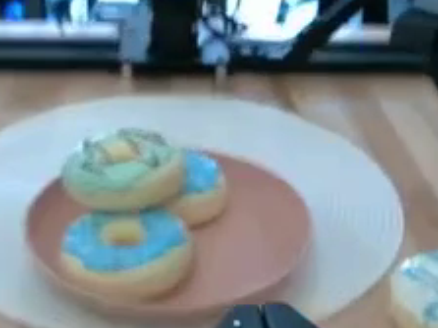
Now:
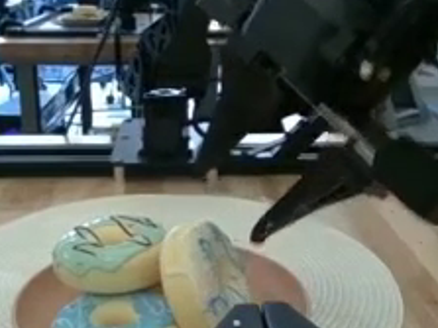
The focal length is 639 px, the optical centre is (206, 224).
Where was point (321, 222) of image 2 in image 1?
[328, 131]
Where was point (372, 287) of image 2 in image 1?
[374, 203]
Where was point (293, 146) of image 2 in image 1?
[305, 48]
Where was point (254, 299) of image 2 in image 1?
[258, 215]
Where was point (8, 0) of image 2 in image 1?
out of view
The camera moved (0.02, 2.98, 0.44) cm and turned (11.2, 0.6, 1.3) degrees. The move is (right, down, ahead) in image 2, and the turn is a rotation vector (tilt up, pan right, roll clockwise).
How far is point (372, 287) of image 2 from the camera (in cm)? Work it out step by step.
In image 1: (374, 203)
Lens distortion: small
Corrected for the turn = (374, 203) rotated by (-11.2, -0.6, -1.3) degrees = (370, 325)
Parallax in y = 325 - 287 = 38 px
Pixels from centre = 325 - 224 = 101 px
Depth = (focal length * move down - pixels from centre * move ahead) / parallax = (639 * 2.98 - 101 * 0.44) / 38 = (1904.22 - 44.44) / 38 = 1859.78 / 38 = 48.9 cm
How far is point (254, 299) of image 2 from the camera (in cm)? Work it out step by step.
In image 1: (258, 215)
Lens distortion: small
Corrected for the turn = (258, 215) rotated by (-11.2, -0.6, -1.3) degrees = (253, 340)
Parallax in y = 340 - 299 = 41 px
Pixels from centre = 340 - 224 = 116 px
Depth = (focal length * move down - pixels from centre * move ahead) / parallax = (639 * 2.98 - 116 * 0.44) / 41 = (1904.22 - 51.04) / 41 = 1853.18 / 41 = 45.2 cm
